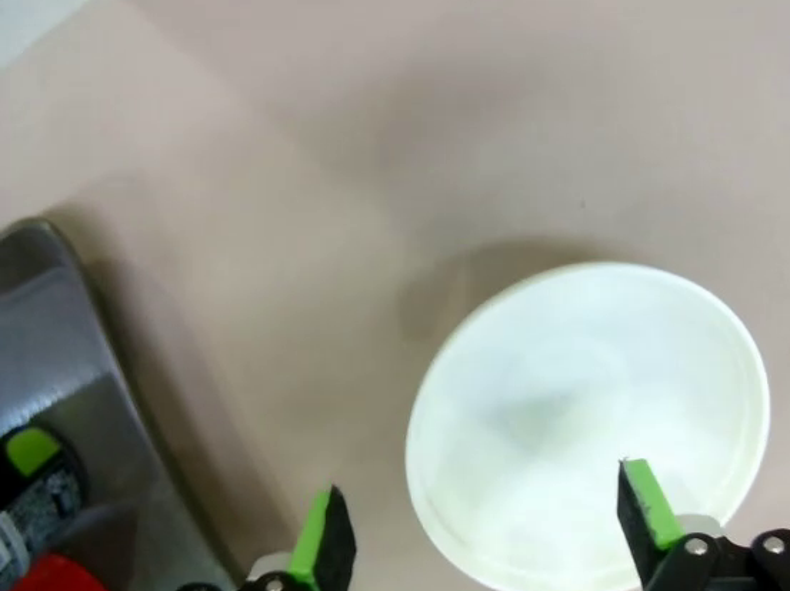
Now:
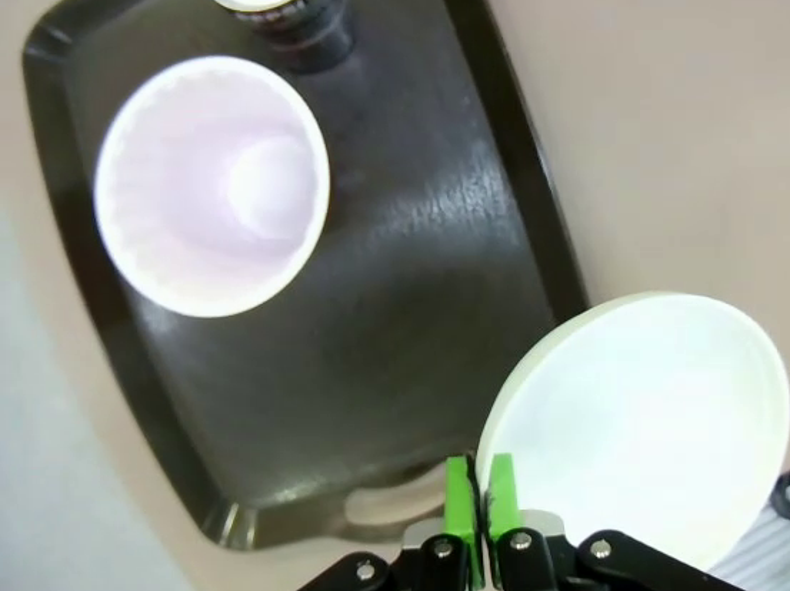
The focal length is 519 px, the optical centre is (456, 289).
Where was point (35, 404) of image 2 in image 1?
out of view
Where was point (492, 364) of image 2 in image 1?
out of view
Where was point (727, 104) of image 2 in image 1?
hidden
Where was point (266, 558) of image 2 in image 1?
out of view
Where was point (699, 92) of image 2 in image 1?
hidden
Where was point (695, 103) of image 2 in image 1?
hidden
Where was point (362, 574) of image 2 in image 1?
on the gripper
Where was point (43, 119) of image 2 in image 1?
out of view
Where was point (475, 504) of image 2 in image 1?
on the gripper
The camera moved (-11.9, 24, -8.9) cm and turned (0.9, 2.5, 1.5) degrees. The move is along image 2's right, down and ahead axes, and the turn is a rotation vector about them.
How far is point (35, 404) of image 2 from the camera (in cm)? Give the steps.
In image 1: out of view, so can't triangulate
Depth ≈ 29.4 cm
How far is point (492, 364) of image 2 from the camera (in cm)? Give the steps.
In image 1: out of view, so can't triangulate
Depth ≈ 31.1 cm
